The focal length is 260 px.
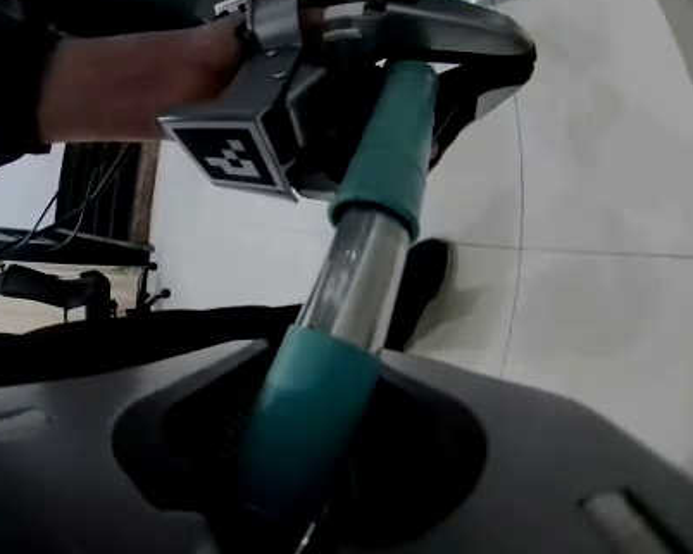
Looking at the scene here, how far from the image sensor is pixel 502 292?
0.480 metres

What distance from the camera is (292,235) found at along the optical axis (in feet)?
2.564

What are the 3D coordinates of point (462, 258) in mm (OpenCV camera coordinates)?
(233, -32, 517)

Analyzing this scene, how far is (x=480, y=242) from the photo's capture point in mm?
494

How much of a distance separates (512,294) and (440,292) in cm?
14.0

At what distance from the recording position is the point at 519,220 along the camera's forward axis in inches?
17.58

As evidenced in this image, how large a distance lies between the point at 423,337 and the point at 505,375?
0.183 metres

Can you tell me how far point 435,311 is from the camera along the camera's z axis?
56.2 cm

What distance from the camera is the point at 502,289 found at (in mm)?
480

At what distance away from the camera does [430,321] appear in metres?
0.570

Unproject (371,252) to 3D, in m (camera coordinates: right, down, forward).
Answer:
(0.008, -0.007, 0.083)

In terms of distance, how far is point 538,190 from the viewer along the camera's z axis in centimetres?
41.9

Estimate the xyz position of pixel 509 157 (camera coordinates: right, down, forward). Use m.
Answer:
(0.320, -0.208, 0.438)

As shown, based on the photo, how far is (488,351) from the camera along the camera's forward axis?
50.5 cm
